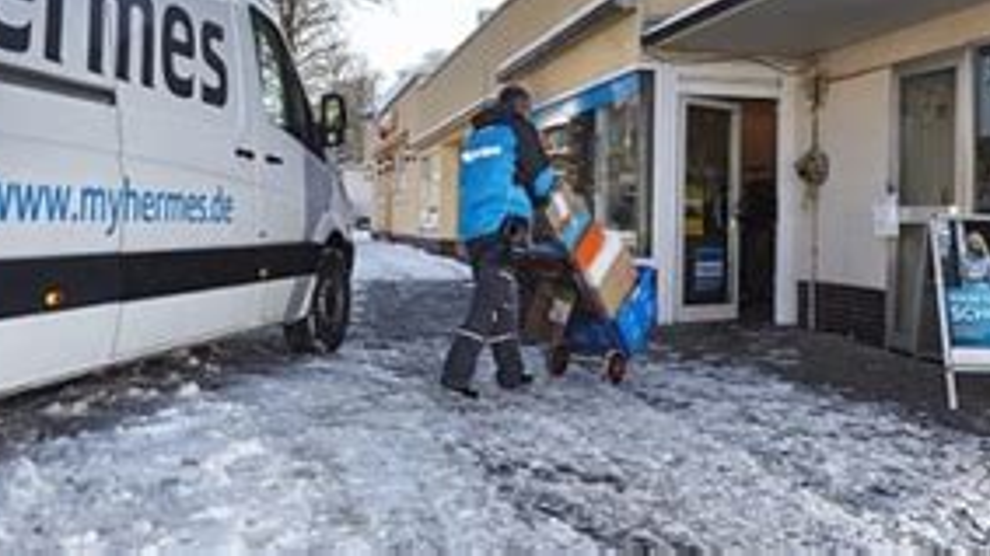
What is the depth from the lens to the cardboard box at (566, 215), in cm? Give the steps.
Edges: (582, 195), (551, 236)
Real size across the line of sight ≈ 30.0 cm
Apparent size = √((582 − 551)² + (236 − 195)²) = 51 px
Focal length ≈ 1150 px
Distance = focal length × real size ÷ apparent size = 1150 × 30.0 ÷ 51 = 676.5 cm
